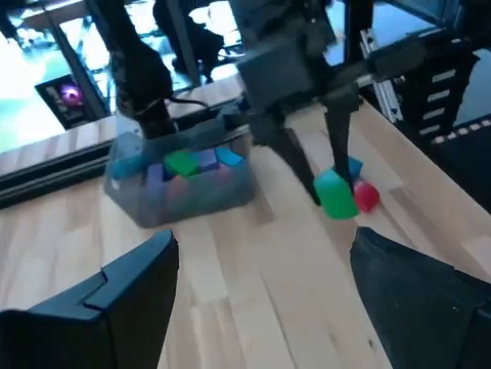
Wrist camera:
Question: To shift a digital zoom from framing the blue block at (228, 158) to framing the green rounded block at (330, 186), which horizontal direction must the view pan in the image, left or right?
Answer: right

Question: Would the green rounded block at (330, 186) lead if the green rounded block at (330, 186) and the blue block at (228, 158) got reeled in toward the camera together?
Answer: yes

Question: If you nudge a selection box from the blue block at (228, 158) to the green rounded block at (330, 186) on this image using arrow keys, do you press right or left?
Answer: right

